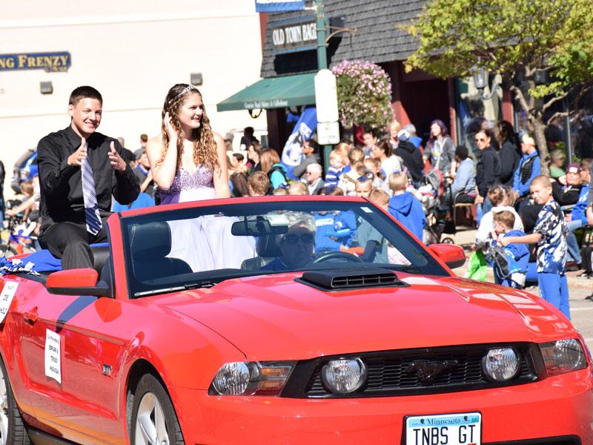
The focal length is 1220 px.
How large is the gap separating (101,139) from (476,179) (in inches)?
432

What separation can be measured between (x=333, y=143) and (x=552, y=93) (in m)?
5.36

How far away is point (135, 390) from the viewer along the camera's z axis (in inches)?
208

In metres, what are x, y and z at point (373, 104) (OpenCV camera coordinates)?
(1.54, -2.36, 24.42)

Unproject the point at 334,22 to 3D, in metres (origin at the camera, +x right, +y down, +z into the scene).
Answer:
(0.86, -4.52, 27.52)

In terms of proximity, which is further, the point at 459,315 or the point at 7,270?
the point at 7,270

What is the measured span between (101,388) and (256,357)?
118 centimetres

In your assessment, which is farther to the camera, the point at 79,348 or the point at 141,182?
the point at 141,182

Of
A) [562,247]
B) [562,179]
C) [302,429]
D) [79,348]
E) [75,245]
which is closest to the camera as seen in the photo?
[302,429]

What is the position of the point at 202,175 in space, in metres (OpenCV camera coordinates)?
(-0.66, -0.33, 8.55)

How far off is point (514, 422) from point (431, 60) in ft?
52.3

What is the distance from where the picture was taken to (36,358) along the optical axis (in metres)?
6.53

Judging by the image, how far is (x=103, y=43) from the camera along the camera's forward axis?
42.5 m

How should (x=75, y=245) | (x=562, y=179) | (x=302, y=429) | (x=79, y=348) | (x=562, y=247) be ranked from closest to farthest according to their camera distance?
(x=302, y=429), (x=79, y=348), (x=75, y=245), (x=562, y=247), (x=562, y=179)

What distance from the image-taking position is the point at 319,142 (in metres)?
18.3

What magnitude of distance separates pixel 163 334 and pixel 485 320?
1341 mm

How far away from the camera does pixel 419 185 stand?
64.5 feet

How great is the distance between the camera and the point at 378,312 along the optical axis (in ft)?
16.5

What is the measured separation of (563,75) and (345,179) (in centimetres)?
403

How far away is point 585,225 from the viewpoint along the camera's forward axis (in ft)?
50.7

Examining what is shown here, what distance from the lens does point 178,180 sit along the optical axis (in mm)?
8509

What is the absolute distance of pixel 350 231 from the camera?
6.53m

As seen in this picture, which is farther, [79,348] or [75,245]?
[75,245]
